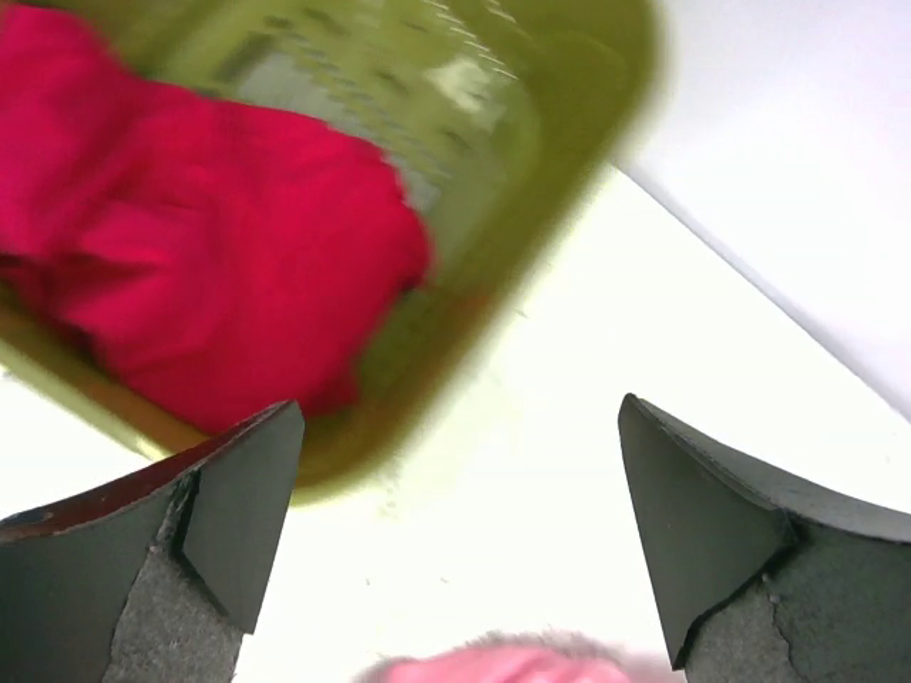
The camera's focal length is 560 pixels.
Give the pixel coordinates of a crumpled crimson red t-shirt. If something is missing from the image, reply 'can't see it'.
(185, 271)

